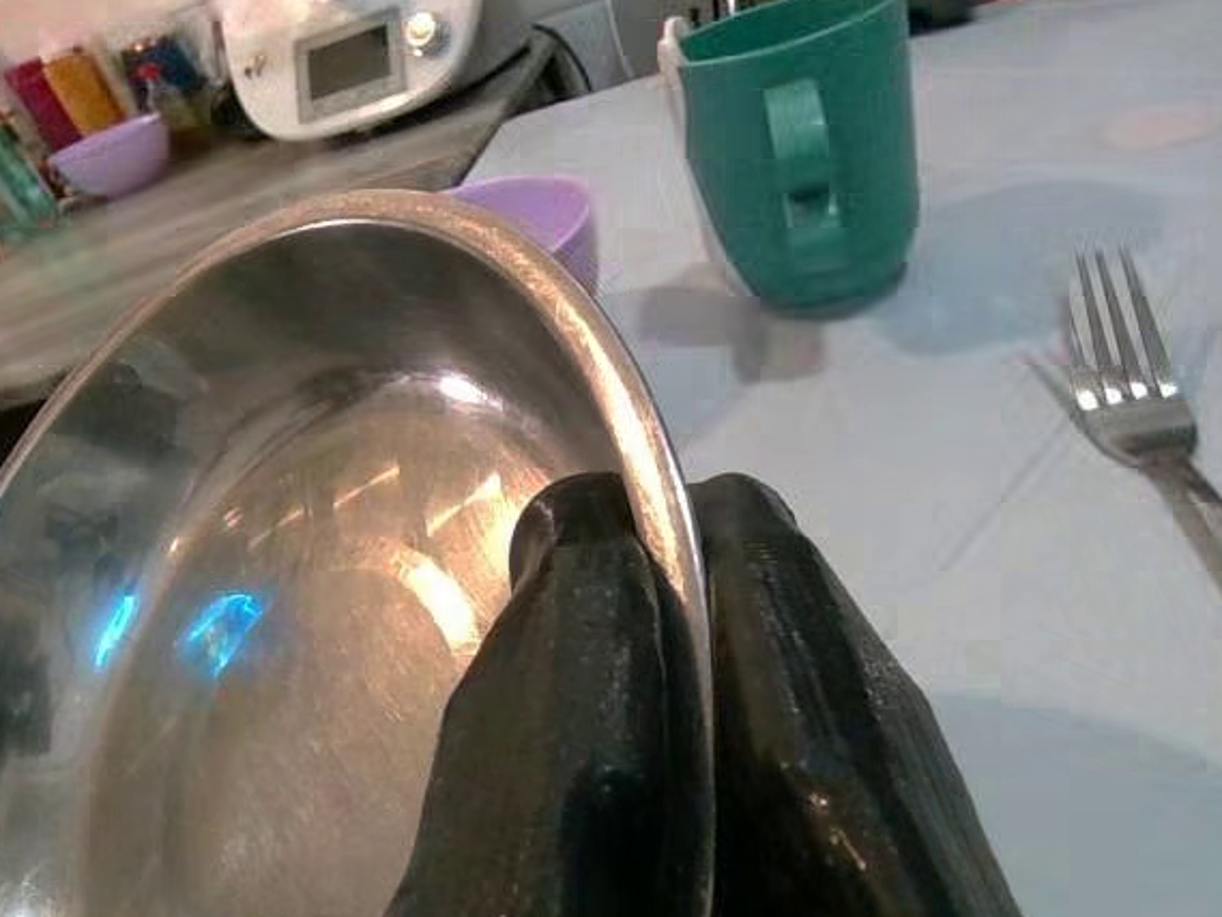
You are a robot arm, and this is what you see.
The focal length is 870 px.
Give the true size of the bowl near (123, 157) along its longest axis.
About 116 millimetres.
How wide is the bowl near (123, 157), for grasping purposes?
About 73 millimetres.
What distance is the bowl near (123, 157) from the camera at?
About 975 millimetres.
